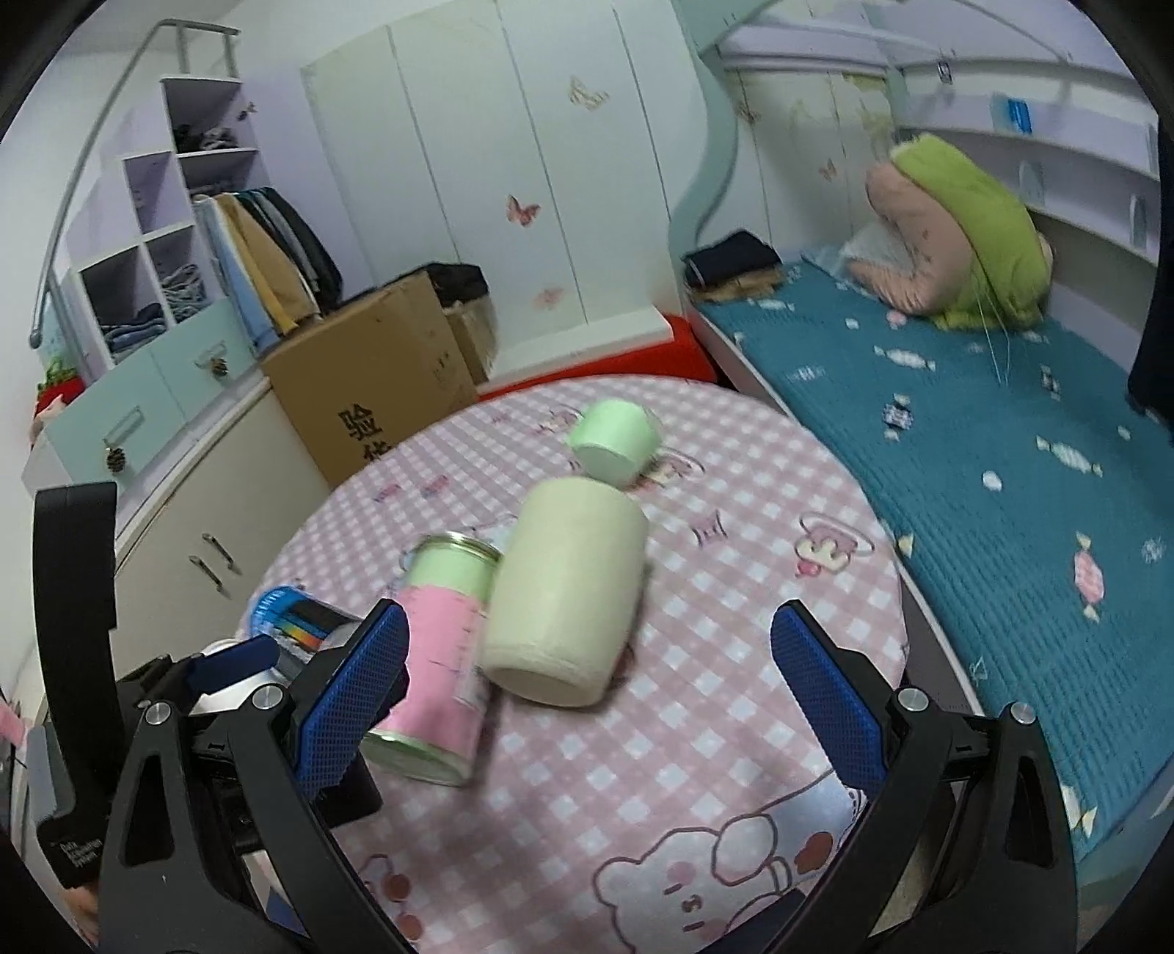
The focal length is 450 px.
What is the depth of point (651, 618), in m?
0.256
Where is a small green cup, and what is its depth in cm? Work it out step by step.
Pixel: (613, 442)
Opposite edges: (583, 417), (646, 464)
Apparent size = √((646 − 583)² + (464 − 417)²) = 79 px
Real size ≈ 6.0 cm
Depth = focal length × real size ÷ apparent size = 450 × 6.0 ÷ 79 = 34.2 cm
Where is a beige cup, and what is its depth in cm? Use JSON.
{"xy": [569, 588], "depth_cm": 20.8}
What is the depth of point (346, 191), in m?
1.292
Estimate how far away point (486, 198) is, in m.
1.395
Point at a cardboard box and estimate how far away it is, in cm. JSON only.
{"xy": [470, 319], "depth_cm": 144.1}
